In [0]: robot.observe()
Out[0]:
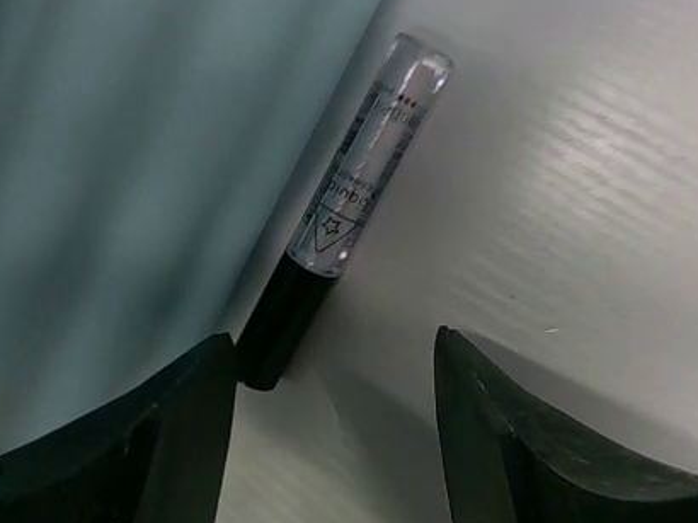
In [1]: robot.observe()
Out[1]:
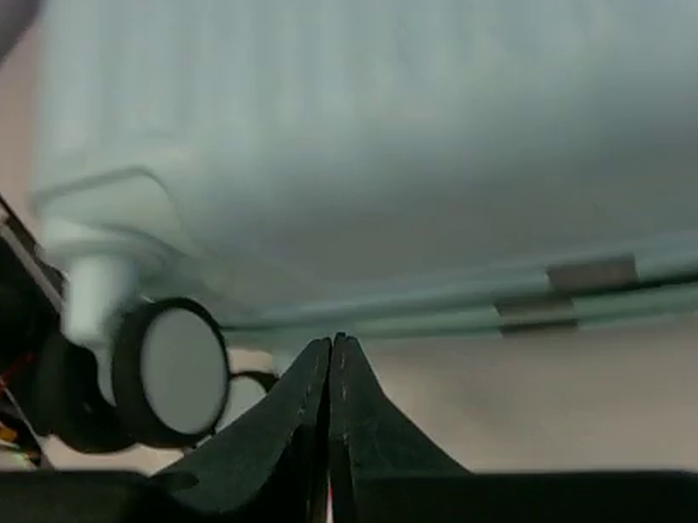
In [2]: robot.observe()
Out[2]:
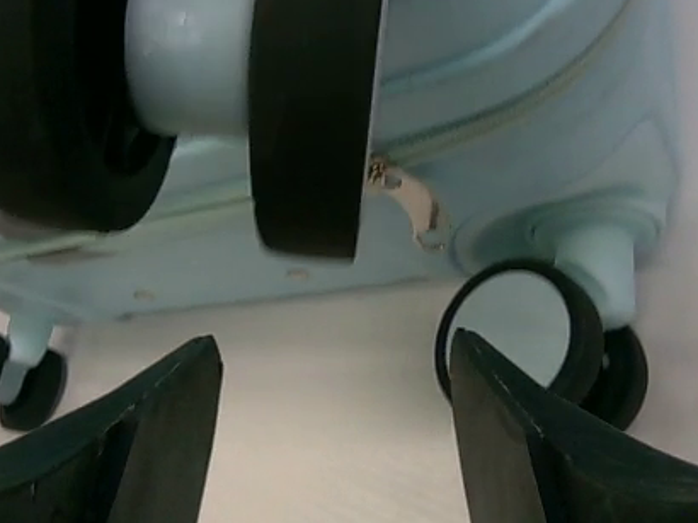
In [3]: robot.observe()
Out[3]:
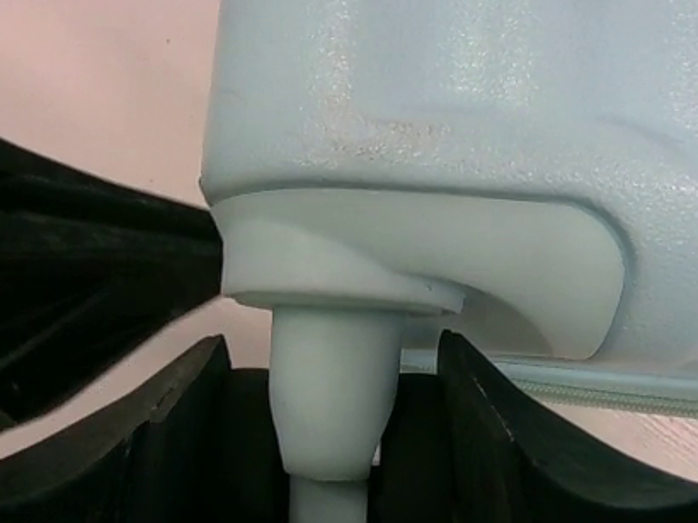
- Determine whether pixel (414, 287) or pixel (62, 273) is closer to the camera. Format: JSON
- {"result": "pixel (414, 287)"}
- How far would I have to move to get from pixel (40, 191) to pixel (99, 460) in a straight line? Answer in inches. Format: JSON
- {"result_in": 4.8}
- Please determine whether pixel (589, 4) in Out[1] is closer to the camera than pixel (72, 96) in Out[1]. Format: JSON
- {"result": true}
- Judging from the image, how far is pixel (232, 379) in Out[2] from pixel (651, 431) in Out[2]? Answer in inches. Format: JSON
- {"result_in": 7.7}
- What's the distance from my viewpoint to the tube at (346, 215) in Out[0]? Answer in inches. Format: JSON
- {"result_in": 6.1}
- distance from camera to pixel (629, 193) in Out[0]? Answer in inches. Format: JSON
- {"result_in": 5.4}
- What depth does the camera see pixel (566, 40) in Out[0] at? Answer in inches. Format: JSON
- {"result_in": 5.6}
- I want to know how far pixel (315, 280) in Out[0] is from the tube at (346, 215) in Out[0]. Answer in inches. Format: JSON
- {"result_in": 0.7}
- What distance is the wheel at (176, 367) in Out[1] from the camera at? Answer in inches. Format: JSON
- {"result_in": 9.1}
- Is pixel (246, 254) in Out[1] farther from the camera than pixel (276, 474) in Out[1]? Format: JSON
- {"result": true}
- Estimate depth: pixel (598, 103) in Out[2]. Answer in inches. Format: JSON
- {"result_in": 7.1}
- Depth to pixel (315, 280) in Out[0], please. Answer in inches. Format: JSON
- {"result_in": 6.2}
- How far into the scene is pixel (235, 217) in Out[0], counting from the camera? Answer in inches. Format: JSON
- {"result_in": 6.0}
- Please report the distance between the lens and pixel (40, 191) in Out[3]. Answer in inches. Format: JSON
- {"result_in": 7.1}
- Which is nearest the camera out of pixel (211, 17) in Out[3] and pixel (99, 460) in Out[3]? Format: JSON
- {"result": "pixel (99, 460) in Out[3]"}
